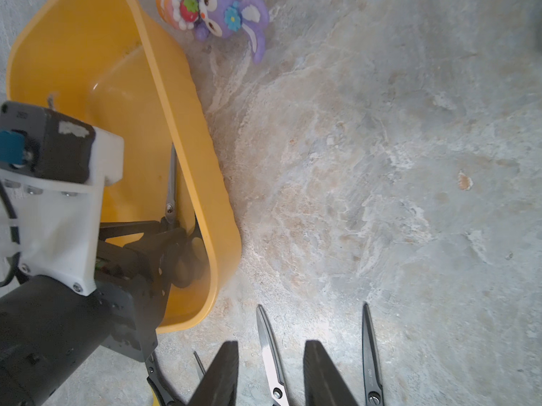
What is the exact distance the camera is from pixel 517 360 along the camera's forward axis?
16.6cm

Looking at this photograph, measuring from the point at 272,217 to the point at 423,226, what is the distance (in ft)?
0.388

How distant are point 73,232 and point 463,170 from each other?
0.829 feet

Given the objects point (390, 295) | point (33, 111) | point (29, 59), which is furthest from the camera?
point (29, 59)

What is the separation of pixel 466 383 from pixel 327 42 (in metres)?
0.262

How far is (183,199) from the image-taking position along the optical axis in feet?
0.799

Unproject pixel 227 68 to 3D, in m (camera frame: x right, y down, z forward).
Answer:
(-0.038, -0.109, 0.214)

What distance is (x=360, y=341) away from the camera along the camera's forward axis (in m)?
0.203

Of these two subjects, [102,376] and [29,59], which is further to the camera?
[102,376]

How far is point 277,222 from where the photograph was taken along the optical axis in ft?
0.708

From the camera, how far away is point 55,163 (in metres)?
0.128

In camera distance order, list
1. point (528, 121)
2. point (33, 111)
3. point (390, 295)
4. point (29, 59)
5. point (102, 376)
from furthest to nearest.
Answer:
point (102, 376) > point (29, 59) > point (390, 295) > point (528, 121) > point (33, 111)

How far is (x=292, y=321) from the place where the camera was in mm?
223

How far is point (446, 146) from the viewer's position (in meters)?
0.166

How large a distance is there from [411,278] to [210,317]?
0.198 meters

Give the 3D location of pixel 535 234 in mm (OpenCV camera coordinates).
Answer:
(171, 19, 155)

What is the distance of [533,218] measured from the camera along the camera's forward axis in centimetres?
15.4

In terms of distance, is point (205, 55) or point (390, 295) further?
point (205, 55)

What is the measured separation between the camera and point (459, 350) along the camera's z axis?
17.7 cm

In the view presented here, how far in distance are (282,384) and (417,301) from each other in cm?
14.9

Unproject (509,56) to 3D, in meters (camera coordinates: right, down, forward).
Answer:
(0.144, -0.083, 0.150)

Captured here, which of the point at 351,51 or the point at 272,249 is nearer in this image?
the point at 351,51
